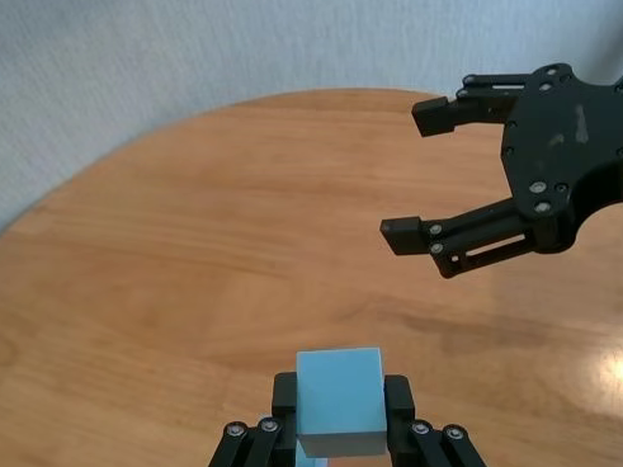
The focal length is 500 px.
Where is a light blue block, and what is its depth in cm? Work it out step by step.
Location: (339, 381)
Edges: (337, 349), (343, 456)
Size in pixels = sqrt((343 - 337)^2 + (456 - 349)^2) = 107 px
Actual size ≈ 3.6 cm
Distance = focal length * actual size / size in pixels = 500 * 3.6 / 107 = 16.8 cm
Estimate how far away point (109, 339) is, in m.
0.360
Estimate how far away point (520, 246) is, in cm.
20.0
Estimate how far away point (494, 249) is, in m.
0.204
